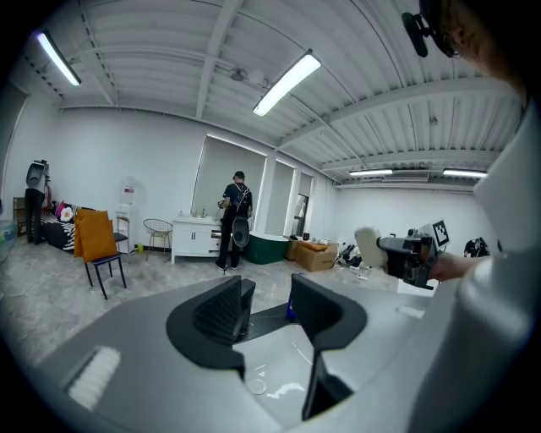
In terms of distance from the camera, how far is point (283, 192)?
3699 mm

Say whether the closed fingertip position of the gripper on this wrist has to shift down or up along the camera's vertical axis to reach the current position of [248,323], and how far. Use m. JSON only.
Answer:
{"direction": "down", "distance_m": 0.299}

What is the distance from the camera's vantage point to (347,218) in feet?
14.49

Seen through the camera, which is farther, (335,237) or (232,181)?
(335,237)

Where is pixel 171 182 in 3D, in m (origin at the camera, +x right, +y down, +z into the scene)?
(-1.899, -0.630, 2.103)

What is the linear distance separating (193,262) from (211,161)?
2.10 m

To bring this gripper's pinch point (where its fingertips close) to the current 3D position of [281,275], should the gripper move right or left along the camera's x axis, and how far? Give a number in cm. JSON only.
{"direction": "right", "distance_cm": 22.9}

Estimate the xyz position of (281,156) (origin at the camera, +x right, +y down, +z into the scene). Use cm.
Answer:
(38.7, -168.5, 347.1)

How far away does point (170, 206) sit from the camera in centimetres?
214.2

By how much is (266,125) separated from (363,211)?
418.7 centimetres

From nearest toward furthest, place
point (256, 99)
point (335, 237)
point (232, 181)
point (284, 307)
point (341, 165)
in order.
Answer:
1. point (284, 307)
2. point (256, 99)
3. point (232, 181)
4. point (341, 165)
5. point (335, 237)

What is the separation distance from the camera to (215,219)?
250.0 cm

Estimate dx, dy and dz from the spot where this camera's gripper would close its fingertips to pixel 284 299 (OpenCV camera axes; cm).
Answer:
(21.2, 112.6, 145.1)

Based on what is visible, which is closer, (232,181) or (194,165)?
(194,165)

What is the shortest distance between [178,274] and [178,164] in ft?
6.66

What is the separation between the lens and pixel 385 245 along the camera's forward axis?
221mm

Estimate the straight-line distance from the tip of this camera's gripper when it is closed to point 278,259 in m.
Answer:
2.98

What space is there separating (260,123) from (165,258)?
3.27m

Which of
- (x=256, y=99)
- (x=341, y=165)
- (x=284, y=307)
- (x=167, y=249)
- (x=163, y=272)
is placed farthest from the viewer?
(x=341, y=165)

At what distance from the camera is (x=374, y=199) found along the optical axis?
3.70 m

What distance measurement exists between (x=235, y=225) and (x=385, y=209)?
4.63 metres

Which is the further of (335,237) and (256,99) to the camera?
(335,237)

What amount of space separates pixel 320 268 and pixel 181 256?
2974mm

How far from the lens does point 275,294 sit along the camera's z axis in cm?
164.7

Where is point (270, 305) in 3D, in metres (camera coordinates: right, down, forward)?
(0.031, 1.149, 1.404)

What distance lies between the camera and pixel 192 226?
6.391ft

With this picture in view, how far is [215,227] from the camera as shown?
2.17 metres
